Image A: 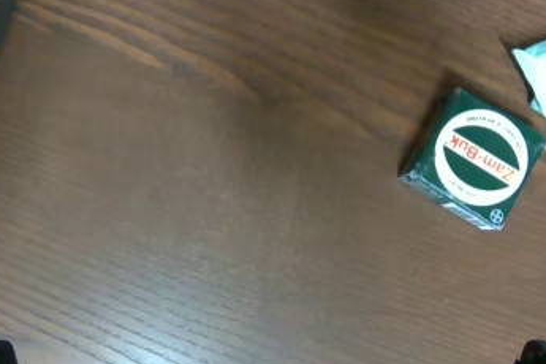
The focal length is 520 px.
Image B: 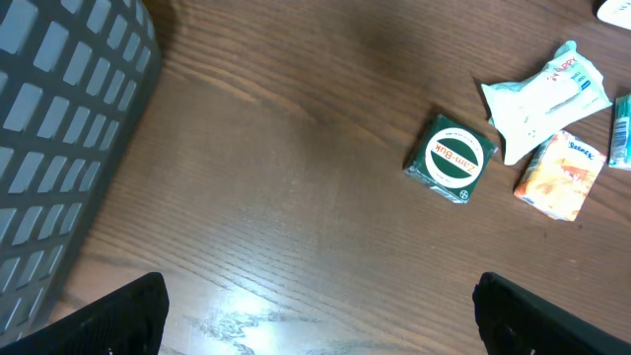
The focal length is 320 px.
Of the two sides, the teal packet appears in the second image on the right.
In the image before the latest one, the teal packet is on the right.
